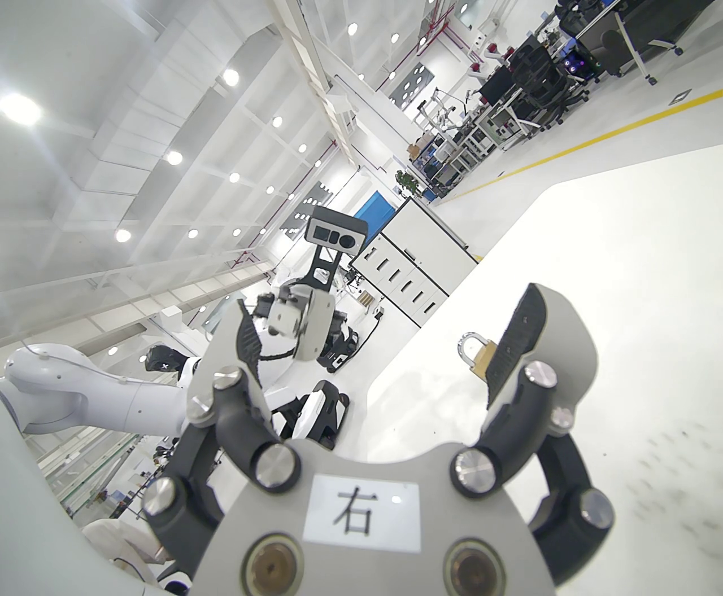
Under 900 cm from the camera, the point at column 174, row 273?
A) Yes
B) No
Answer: A
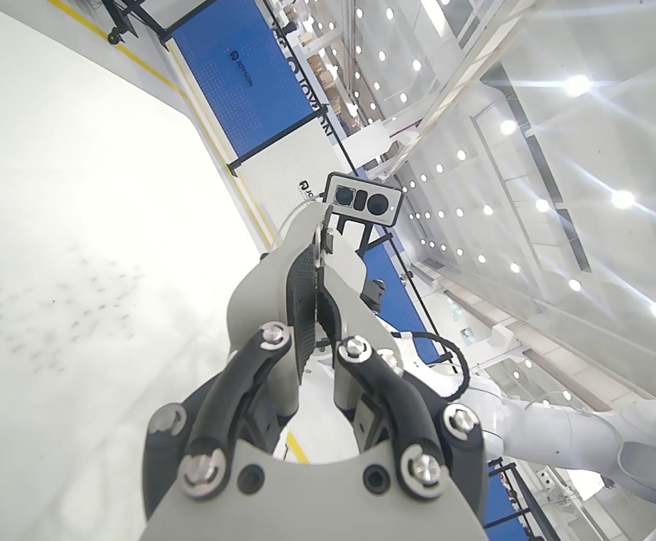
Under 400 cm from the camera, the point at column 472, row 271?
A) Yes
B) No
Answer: B
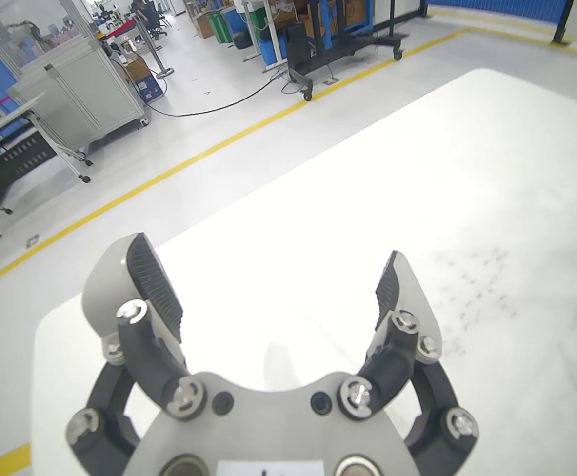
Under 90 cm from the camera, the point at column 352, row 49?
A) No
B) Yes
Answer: A
